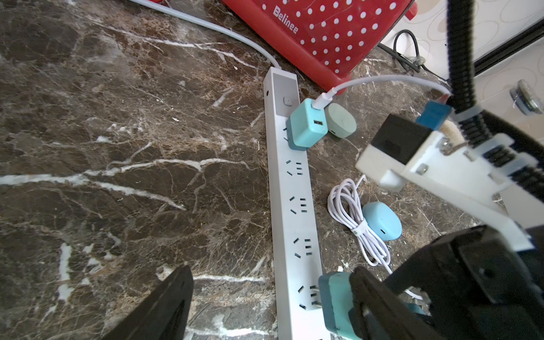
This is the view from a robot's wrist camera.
The physical width of the case comes out to 4.3 centimeters.
Measured from the camera, the case is 26.9 centimeters away.
